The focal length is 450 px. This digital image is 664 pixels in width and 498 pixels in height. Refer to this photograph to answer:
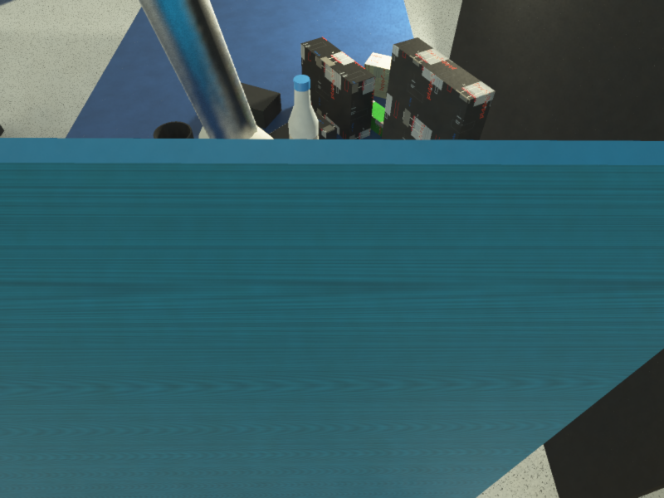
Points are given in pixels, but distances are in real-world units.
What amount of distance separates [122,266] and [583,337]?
36.0 cm

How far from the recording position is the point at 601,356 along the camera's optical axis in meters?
0.405

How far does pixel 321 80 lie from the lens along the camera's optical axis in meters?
1.062

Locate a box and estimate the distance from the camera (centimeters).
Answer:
(339,88), 101.3 centimeters

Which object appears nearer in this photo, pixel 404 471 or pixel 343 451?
pixel 343 451

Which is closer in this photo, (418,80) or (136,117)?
(418,80)

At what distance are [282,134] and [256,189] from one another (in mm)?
883

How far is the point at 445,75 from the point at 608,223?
566mm

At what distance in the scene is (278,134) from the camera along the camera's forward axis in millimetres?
1090

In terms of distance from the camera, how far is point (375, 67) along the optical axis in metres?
1.153

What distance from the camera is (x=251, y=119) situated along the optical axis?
29.13 inches

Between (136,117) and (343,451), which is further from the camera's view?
(136,117)

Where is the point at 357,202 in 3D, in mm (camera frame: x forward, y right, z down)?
(252, 14, -26)

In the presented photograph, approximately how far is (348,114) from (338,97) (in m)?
0.046

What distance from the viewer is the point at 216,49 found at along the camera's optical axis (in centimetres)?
61.2

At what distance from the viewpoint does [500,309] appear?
0.340 m

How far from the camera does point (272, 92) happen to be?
3.692ft

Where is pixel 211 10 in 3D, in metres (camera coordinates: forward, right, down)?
(0.587, -0.156, -0.309)
